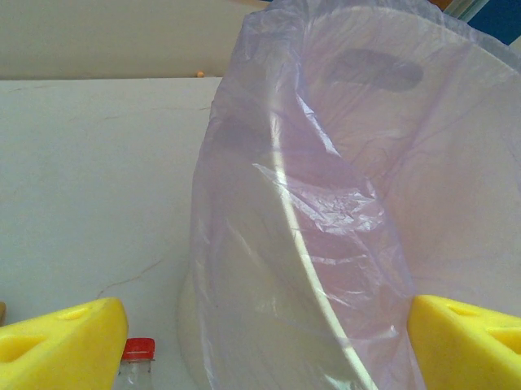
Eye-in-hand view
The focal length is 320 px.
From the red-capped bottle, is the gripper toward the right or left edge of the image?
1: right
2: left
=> 1
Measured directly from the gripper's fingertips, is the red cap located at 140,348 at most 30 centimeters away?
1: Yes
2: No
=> 1
